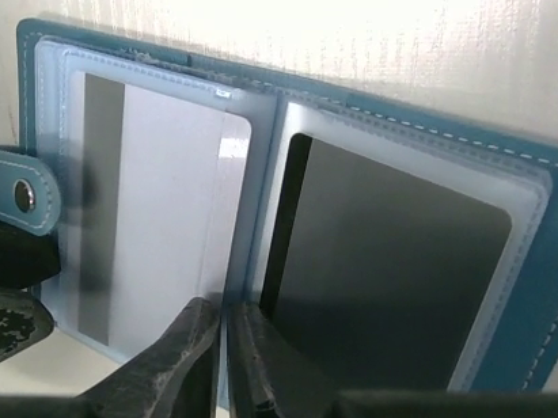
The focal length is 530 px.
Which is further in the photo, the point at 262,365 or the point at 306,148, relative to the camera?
the point at 306,148

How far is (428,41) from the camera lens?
119 mm

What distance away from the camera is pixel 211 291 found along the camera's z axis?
0.14 meters

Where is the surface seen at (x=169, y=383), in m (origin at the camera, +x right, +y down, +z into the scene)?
(-0.017, 0.027, 0.081)

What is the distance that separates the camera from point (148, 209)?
145mm

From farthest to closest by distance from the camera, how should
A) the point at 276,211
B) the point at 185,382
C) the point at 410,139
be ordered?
1. the point at 276,211
2. the point at 410,139
3. the point at 185,382

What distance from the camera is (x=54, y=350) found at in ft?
0.62

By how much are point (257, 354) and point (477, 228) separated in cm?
5.0

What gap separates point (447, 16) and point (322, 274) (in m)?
0.06

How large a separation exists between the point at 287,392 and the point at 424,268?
0.05 m

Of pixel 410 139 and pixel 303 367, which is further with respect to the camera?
pixel 410 139

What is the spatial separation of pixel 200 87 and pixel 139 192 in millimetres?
35

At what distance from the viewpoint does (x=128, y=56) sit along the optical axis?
0.14 m

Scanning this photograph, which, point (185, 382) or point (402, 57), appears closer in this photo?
point (185, 382)

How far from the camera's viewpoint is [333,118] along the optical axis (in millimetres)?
121

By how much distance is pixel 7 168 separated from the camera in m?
0.15

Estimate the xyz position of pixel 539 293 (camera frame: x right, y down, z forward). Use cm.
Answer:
(5.1, 1.7, 10.9)

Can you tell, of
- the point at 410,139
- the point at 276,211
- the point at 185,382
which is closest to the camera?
the point at 185,382

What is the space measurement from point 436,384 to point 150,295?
8.1cm

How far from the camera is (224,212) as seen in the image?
0.14 meters

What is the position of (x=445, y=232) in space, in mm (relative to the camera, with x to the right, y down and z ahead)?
(34, 5, 112)

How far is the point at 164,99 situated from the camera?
133mm

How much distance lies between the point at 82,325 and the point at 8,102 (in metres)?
0.08
